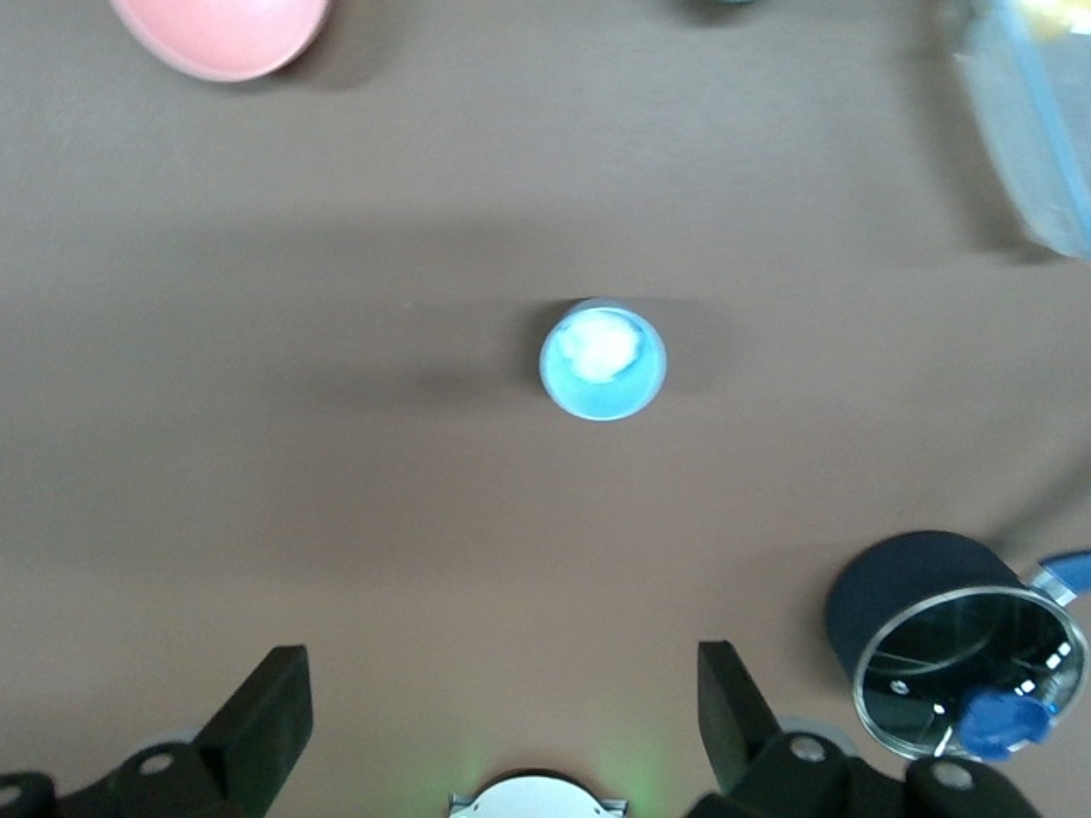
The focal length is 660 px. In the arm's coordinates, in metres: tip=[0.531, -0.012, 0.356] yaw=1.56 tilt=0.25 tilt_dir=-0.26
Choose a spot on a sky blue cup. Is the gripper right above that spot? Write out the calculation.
Sky blue cup: at (616, 399)
Spot straight below the gripper: (558, 329)
Error right in the picture ≈ 0.042 m
Error up in the picture ≈ -0.047 m
Picture right, in the arm's axes = (cos(yaw), sin(yaw)) = (cos(1.56), sin(1.56)) = (0.011, 1.000)
Picture up, in the arm's axes = (-sin(yaw), cos(yaw)) = (-1.000, 0.011)
Move = error right × picture right + error up × picture up = 0.042 × (0.011, 1.000) + (-0.047) × (-1.000, 0.011) = (0.047, 0.041) m
Target = tip + move = (0.531, -0.012) + (0.047, 0.041) = (0.578, 0.029) m
Distance to move = √(0.047² + 0.041²) = 0.062 m
Lined up (within 0.02 m)? 0.062 ≥ 0.02, so no
